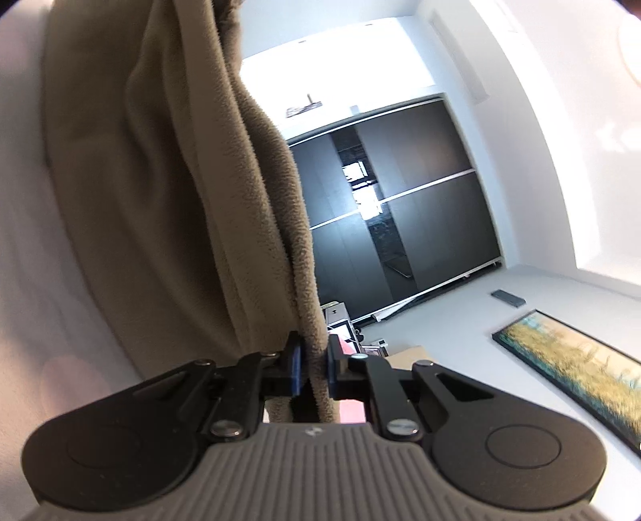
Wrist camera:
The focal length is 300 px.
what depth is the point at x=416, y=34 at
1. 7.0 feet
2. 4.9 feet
1. 7.0 feet
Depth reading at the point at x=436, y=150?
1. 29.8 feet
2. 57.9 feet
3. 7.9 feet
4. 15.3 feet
3. 7.9 feet
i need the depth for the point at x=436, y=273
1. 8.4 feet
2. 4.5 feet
1. 8.4 feet
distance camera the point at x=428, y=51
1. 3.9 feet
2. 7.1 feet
2. 7.1 feet
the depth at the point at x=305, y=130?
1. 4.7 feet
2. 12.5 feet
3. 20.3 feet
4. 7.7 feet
4. 7.7 feet
